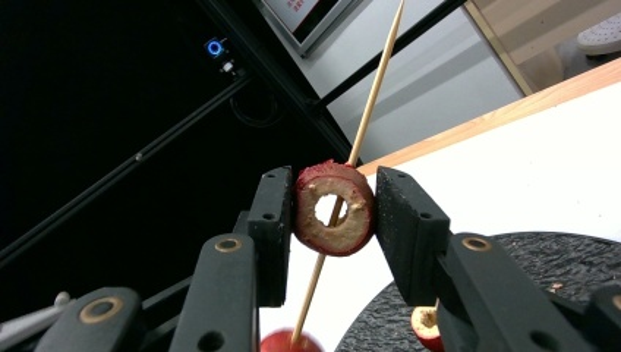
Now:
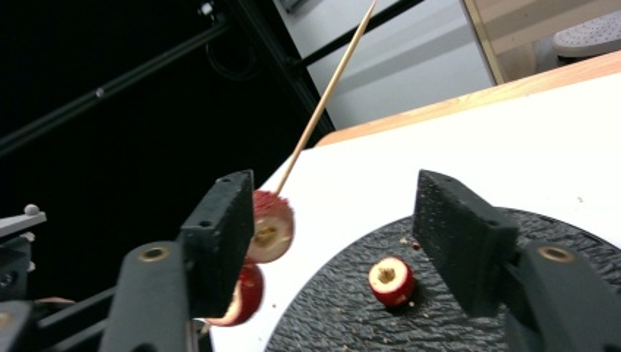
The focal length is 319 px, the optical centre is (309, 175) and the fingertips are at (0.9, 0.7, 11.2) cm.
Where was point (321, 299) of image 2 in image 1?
[364, 349]
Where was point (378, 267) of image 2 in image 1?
[420, 309]
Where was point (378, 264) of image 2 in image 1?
[419, 307]
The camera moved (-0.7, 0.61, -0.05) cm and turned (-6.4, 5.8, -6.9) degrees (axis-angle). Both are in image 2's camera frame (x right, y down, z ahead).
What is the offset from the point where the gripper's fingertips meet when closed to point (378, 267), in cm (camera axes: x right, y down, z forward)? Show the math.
Same point in image 1: (420, 309)
Lens distortion: small
With the camera's turn undone = (420, 309) rotated by (6.4, -5.8, 6.9) degrees = (368, 275)
Shift in x = 368 - 378 = -10 px
Pixels from centre = 368 - 309 = 59 px
Depth = (focal length * move right - pixels from centre * move ahead) / shift = (319 * (-0.7) - 59 * (-0.05)) / (-10) = (-223.3 - (-2.95)) / (-10) = -220.35 / (-10) = 22.0 cm
Right of the camera = (x - centre x) * depth / focal length = (378 - 309) * 22.0 / 319 = 4.8 cm
Down from the camera = (y - centre y) * depth / focal length = (267 - 175) * 22.0 / 319 = 6.3 cm
Offset = (right, down, depth) - fingertips = (4.8, 6.3, 22.0) - (0.9, 0.7, 11.2) = (3.9, 5.6, 10.8) cm
Would the fingertips close on that exact spot? no
